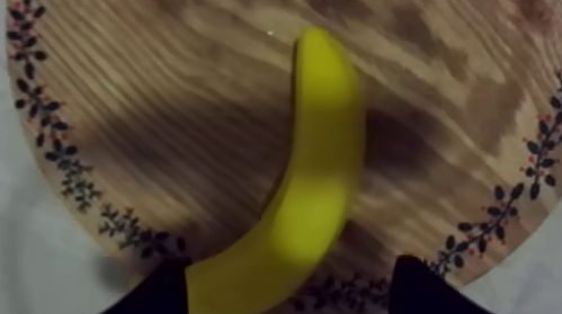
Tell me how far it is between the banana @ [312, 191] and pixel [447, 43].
About 9.6 cm apart.
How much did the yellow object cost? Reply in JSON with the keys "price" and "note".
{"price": null, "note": "The price can't be told from the photo."}
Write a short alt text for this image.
A yellow banana lies on a round wooden board decorated with a leafy border.
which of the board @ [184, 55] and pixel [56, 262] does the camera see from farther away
The more distant is pixel [56, 262].
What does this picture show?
It shows a close view from above of a banana on a round wood-grain board with a border of dark leaves and small red berries, with dark gripper fingers at the bottom edge.
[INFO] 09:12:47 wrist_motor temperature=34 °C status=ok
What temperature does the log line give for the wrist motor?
The log line gives a wrist motor temperature of 34 °C.
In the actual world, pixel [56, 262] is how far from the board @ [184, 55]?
It comes to 16.4 cm.
